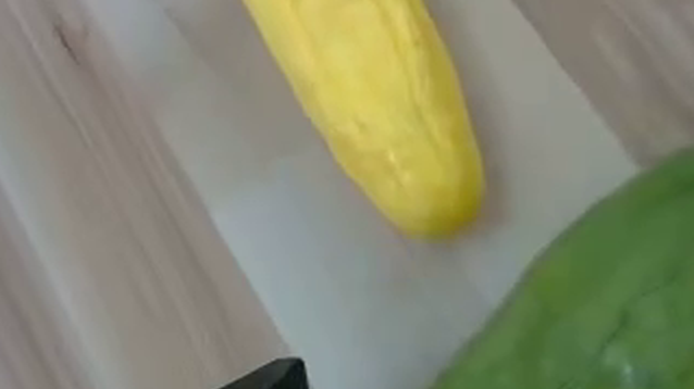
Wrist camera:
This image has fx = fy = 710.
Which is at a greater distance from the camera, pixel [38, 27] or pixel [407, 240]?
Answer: pixel [38, 27]
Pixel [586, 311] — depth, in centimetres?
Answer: 10.7 centimeters
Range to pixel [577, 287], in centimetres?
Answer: 11.1 centimeters
